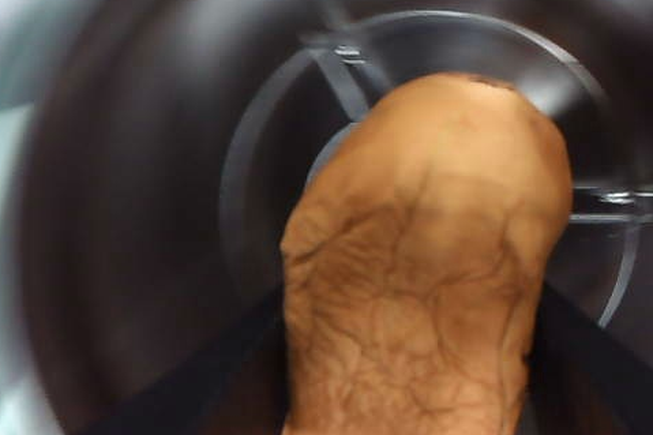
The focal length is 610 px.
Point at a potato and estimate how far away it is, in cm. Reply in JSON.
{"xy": [421, 292], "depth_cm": 9.6}
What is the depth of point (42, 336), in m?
0.126
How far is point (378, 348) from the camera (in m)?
0.098
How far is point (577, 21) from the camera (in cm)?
15.0
